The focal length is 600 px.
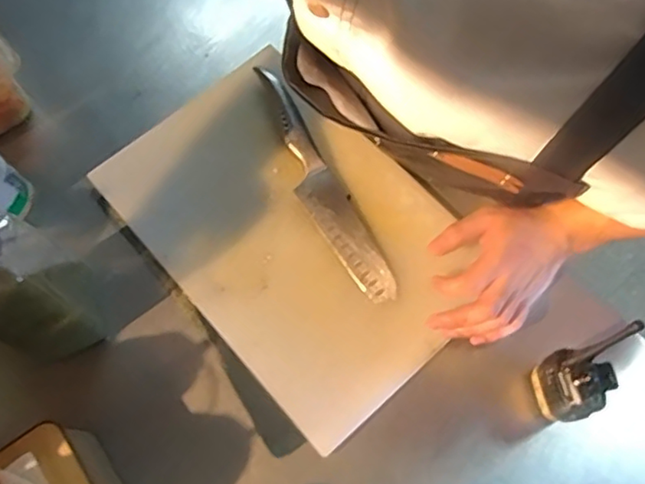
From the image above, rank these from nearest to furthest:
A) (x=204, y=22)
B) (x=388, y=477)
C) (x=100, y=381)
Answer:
(x=388, y=477) < (x=100, y=381) < (x=204, y=22)

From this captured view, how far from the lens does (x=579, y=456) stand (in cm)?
55.1

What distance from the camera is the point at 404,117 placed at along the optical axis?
0.35 meters

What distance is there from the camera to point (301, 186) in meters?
0.64

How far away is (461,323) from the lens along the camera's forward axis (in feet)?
1.81

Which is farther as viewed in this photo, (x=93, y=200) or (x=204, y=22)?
(x=204, y=22)

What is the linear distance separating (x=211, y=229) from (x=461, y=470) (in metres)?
0.34

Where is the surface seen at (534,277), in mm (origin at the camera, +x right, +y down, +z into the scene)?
(204, 34, 575)

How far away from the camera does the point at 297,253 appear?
2.039ft

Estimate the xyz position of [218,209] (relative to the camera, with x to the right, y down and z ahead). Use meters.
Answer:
(-0.112, -0.035, 0.644)

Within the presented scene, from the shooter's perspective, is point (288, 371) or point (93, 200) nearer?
point (288, 371)

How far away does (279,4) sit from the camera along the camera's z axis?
0.74 metres

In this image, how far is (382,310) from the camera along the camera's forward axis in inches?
23.50

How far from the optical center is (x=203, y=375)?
0.58 meters

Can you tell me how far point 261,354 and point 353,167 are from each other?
22.0 centimetres

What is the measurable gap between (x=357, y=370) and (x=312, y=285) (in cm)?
9.7

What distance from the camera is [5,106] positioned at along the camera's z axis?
25.87 inches

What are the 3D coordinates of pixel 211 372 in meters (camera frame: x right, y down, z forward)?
(-0.109, 0.128, 0.585)

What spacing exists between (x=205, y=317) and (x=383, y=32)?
1.264ft

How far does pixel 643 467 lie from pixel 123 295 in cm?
52.4

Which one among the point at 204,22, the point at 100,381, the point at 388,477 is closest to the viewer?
the point at 388,477

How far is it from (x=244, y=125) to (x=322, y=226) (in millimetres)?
153
